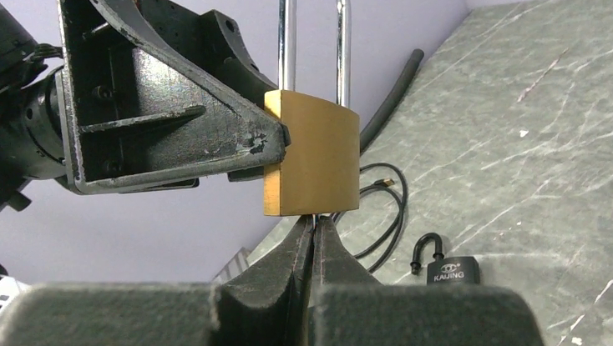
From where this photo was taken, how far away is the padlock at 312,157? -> I'd say 132 mm.
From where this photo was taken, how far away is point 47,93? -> I'd say 185 mm.
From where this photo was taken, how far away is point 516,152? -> I'd say 434 mm.
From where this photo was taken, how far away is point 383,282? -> I'd say 453 mm.
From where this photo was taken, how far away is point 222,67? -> I'd say 208 mm.
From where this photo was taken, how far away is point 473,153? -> I'd say 484 mm.
